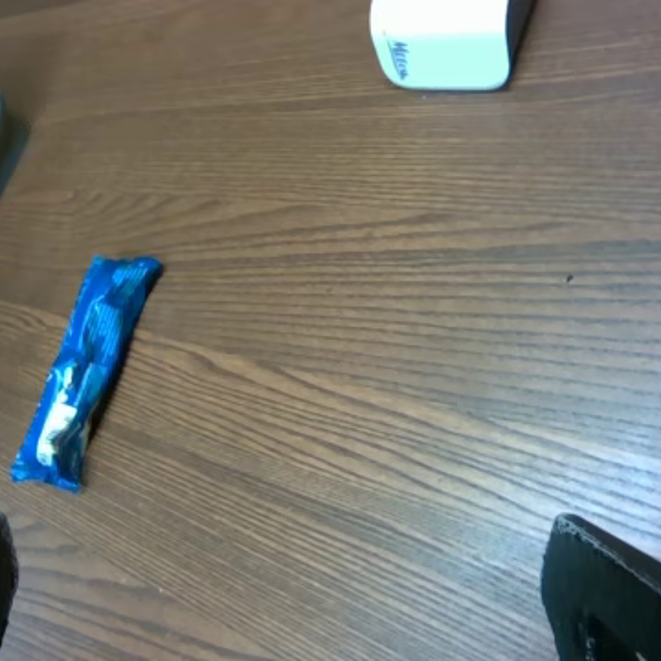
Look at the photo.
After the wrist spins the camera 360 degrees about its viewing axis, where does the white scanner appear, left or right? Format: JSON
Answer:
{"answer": "right"}
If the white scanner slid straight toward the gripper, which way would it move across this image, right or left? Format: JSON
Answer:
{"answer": "left"}
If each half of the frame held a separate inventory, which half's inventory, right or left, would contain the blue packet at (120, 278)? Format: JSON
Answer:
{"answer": "left"}
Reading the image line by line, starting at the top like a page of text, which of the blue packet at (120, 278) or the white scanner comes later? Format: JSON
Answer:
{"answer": "the blue packet"}
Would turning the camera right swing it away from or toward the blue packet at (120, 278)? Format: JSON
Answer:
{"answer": "away from"}
